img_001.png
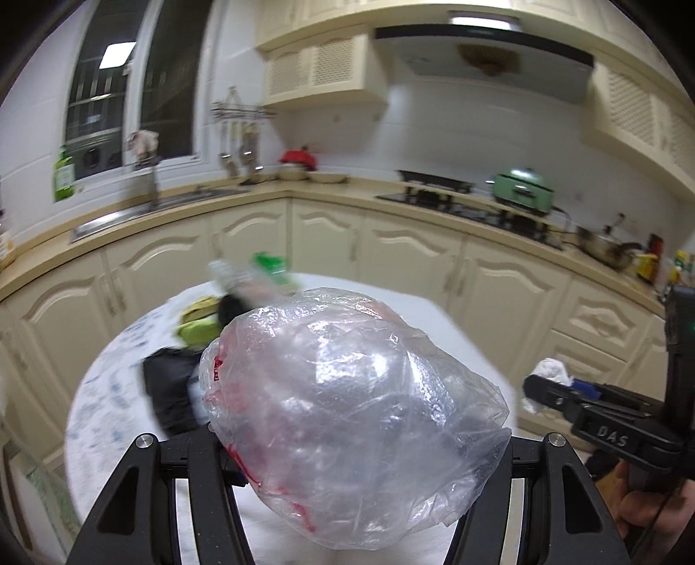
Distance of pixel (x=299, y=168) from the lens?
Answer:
Relative to the camera, pixel (x=299, y=168) sits at a depth of 1614 mm.
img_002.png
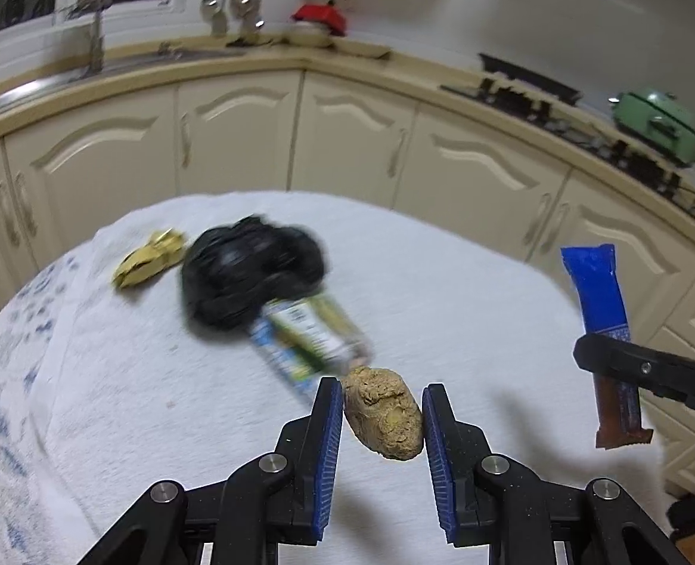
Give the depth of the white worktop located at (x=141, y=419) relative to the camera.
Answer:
The scene depth at the white worktop located at (x=141, y=419) is 216 mm.
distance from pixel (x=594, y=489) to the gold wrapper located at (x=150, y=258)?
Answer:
In the real scene, pixel (x=594, y=489) and the gold wrapper located at (x=150, y=258) are separated by 340 mm, point to point.
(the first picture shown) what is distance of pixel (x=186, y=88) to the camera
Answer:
The z-distance from the camera to pixel (x=186, y=88) is 1097 mm.
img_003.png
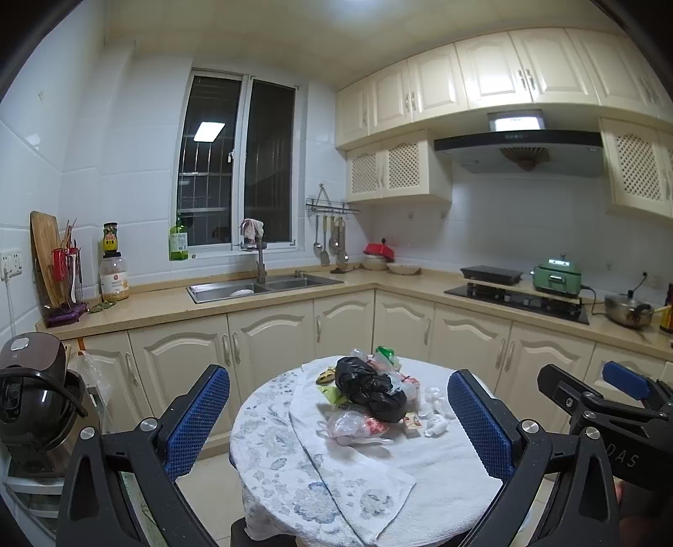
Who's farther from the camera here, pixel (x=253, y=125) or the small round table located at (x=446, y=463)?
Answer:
From the camera's viewpoint, the farther of pixel (x=253, y=125) and the small round table located at (x=446, y=463) is pixel (x=253, y=125).
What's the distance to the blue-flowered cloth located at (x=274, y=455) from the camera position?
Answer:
The blue-flowered cloth located at (x=274, y=455) has a depth from the camera of 416 mm.
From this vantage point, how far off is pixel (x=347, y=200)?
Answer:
The picture puts pixel (x=347, y=200) at a depth of 2102 mm.
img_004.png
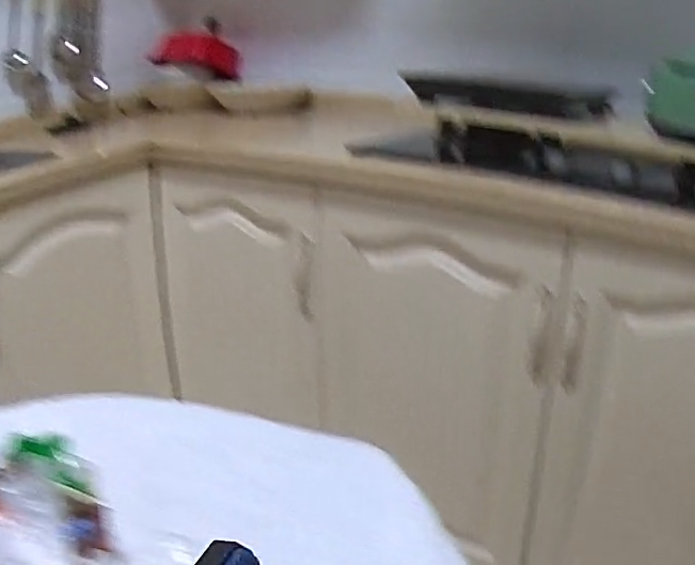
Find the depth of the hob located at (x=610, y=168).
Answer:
Seen from the camera, the hob located at (x=610, y=168) lies at a depth of 1051 mm.
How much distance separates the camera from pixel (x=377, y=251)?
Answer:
The camera sees pixel (x=377, y=251) at a depth of 1174 mm.
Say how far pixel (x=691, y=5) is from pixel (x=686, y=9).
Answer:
The Euclidean distance from pixel (x=691, y=5) to pixel (x=686, y=9) measures 14 mm.
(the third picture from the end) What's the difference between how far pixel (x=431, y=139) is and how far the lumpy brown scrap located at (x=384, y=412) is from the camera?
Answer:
Pixel (x=431, y=139) is more remote from the camera than the lumpy brown scrap located at (x=384, y=412) by 881 mm.
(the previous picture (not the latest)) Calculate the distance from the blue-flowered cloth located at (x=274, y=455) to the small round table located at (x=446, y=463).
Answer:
Going straight from the blue-flowered cloth located at (x=274, y=455) to the small round table located at (x=446, y=463) covers 301 mm.
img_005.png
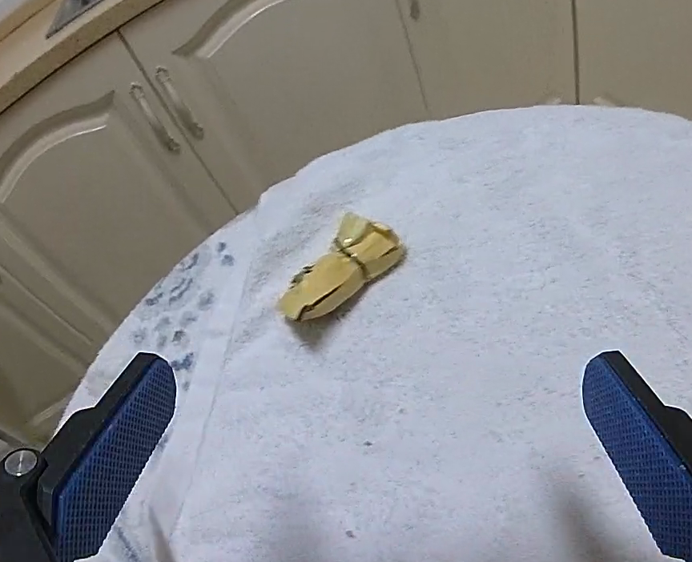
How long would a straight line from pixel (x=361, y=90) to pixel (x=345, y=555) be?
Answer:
In the real scene, pixel (x=361, y=90) and pixel (x=345, y=555) are separated by 808 mm, point to point.
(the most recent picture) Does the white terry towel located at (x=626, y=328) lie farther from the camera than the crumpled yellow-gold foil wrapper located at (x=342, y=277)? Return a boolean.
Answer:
false
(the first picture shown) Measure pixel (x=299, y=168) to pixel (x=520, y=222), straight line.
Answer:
Pixel (x=520, y=222) lies at a distance from pixel (x=299, y=168) of about 1305 mm.
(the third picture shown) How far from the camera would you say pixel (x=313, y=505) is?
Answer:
The distance between the camera and pixel (x=313, y=505) comes out to 304 mm.
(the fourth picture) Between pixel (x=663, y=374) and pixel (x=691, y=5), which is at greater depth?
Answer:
Comparing pixel (x=691, y=5) and pixel (x=663, y=374), the more distant object is pixel (x=691, y=5).
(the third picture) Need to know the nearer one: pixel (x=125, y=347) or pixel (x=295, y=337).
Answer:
Of pixel (x=125, y=347) and pixel (x=295, y=337), the lower depth value goes to pixel (x=125, y=347).
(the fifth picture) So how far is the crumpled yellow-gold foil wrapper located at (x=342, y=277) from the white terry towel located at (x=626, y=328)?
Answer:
The crumpled yellow-gold foil wrapper located at (x=342, y=277) and the white terry towel located at (x=626, y=328) are 143 mm apart.
